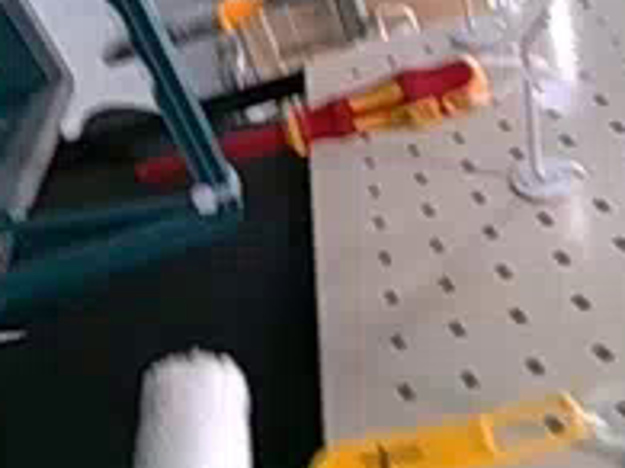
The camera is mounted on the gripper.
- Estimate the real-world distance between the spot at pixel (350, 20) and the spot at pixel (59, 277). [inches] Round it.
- My estimate is 169 inches.
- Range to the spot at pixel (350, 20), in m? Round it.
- It's 4.33 metres away.
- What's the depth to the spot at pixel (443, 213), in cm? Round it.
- Estimated at 40 centimetres.
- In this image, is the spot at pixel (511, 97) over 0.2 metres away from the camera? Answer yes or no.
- Yes
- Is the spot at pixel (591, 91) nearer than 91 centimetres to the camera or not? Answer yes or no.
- Yes
